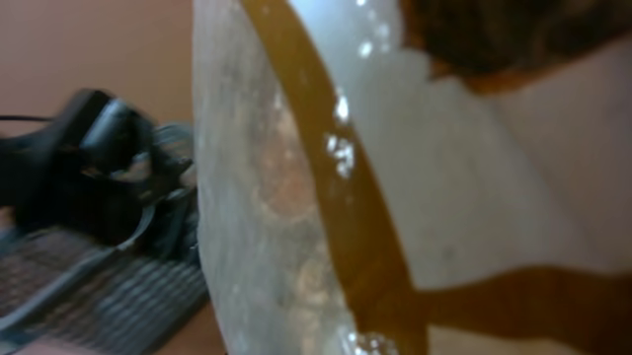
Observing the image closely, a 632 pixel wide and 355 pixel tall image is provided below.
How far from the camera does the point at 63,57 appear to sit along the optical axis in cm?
71.7

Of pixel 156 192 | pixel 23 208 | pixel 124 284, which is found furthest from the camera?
pixel 124 284

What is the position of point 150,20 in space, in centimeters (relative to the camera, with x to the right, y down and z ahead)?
(-37.5, -36.0, 73.3)

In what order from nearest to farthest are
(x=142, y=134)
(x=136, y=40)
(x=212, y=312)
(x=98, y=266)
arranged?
(x=142, y=134) < (x=98, y=266) < (x=212, y=312) < (x=136, y=40)

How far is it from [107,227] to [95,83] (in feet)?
2.005

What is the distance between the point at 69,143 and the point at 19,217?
0.065 m

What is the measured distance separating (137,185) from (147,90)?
55.4 cm

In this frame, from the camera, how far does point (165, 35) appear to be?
2.457ft

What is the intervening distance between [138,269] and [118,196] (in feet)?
0.953

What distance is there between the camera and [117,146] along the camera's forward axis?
289 mm

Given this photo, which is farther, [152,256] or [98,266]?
[98,266]

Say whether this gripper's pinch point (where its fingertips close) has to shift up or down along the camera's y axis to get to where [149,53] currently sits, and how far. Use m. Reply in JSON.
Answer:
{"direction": "up", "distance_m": 0.325}

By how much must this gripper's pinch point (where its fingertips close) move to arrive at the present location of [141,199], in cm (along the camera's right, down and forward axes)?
(-17.5, -1.1, 23.2)

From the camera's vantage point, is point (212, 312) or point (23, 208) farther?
point (212, 312)

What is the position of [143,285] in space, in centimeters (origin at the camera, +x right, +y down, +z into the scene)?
(-29.3, 18.9, 55.0)

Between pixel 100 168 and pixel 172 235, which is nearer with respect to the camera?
pixel 100 168

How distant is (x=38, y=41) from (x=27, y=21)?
0.135 feet

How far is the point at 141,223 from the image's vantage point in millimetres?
326

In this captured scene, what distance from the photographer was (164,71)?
774mm

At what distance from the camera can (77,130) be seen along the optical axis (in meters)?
0.264

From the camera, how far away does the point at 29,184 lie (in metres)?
0.236

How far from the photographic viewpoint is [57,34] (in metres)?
0.700

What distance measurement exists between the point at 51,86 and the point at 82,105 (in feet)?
2.055

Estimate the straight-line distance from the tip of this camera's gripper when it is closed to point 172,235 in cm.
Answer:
29.5

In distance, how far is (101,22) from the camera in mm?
713

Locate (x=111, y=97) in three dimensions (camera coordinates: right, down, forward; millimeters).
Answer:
(-184, -72, 289)
